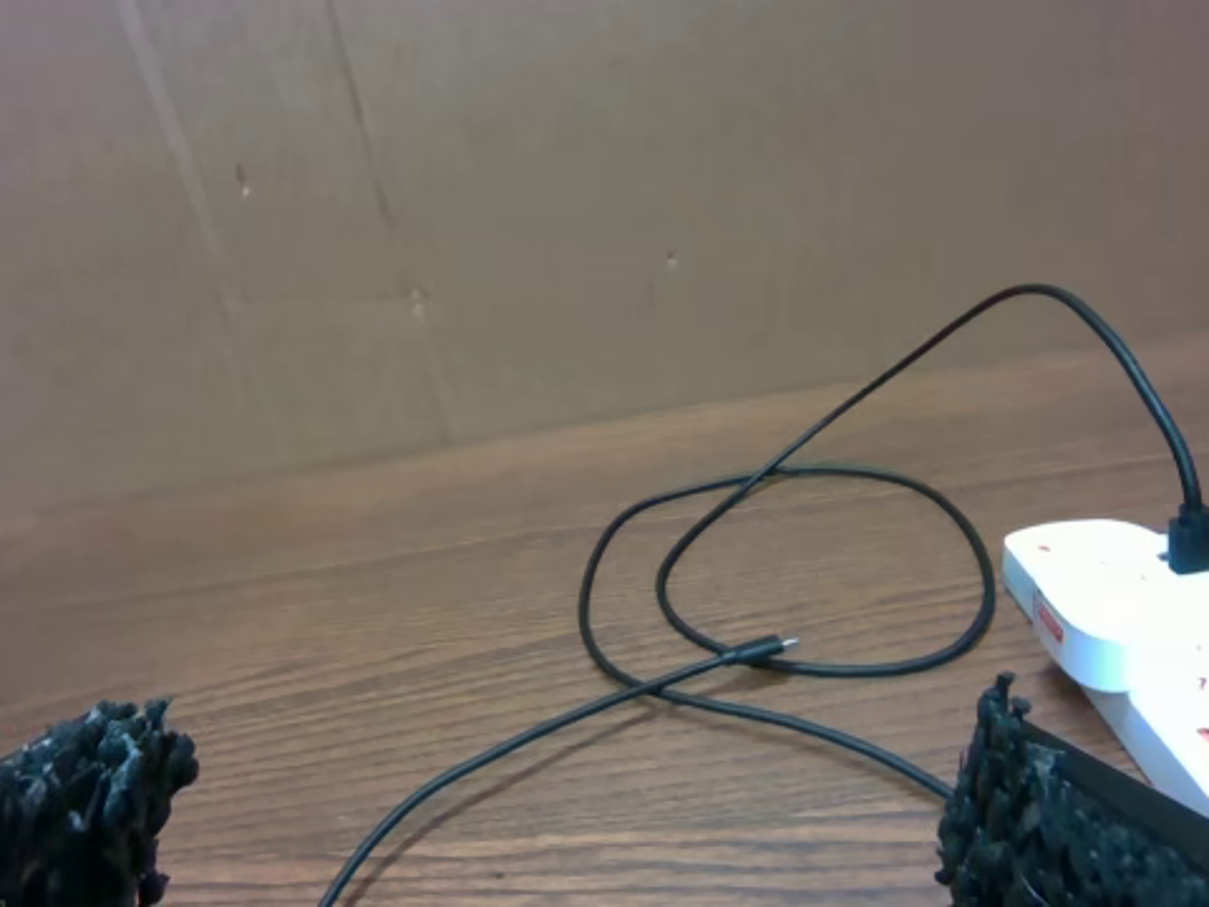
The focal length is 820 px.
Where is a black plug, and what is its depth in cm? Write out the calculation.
Pixel: (1195, 527)
Edge pixels: (1193, 505), (1193, 573)
Span in pixels = 573 - 505 = 68 px
True span: about 2.4 cm
Distance from the camera = focal length * true span / span in pixels = 820 * 2.4 / 68 = 28.9 cm
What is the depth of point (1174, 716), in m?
0.265
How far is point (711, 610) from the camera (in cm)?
40.3
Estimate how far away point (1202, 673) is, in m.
0.271
